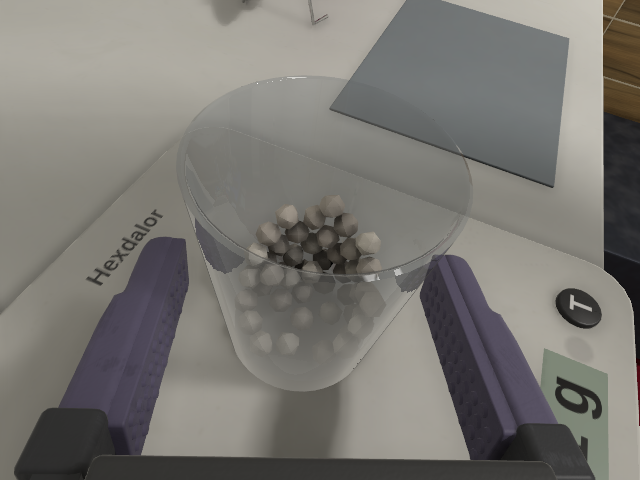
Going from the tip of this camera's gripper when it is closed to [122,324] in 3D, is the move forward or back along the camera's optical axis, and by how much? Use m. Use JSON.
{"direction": "back", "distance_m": 0.036}

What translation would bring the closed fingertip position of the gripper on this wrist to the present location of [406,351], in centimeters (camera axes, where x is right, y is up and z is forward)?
(3.5, -3.3, 3.3)

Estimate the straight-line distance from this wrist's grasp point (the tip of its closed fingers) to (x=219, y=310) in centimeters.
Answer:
5.2

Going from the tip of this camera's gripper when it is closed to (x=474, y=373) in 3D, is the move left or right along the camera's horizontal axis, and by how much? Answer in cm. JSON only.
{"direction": "right", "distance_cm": 3.7}

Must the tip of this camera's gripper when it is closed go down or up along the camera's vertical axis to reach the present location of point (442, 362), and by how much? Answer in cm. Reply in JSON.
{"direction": "down", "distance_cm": 2.3}

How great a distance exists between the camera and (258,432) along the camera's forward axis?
0.461 ft

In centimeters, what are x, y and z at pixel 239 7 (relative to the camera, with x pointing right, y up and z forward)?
(-6.2, 18.1, 34.7)

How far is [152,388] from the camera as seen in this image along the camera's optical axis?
0.10 m

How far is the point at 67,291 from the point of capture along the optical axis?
16.3cm

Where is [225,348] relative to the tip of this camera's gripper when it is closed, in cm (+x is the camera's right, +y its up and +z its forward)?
(-3.0, -3.0, 2.6)

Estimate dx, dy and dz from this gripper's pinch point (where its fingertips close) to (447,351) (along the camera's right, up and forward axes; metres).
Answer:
(0.035, -0.020, -0.018)

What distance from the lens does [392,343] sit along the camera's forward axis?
0.541ft

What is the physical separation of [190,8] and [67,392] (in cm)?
33.1

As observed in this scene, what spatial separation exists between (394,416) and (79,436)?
0.338 ft

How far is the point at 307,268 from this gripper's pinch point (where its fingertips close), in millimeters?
29

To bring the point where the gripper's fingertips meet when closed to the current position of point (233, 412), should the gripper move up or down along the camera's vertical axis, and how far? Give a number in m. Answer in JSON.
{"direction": "down", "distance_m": 0.047}

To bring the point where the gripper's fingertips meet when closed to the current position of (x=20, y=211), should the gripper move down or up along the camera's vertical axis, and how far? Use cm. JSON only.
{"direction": "up", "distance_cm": 2.1}

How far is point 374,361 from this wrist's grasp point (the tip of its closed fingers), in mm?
51

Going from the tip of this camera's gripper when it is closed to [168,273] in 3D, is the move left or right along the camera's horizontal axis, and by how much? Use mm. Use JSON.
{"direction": "left", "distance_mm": 34}

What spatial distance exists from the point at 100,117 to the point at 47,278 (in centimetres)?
12.1
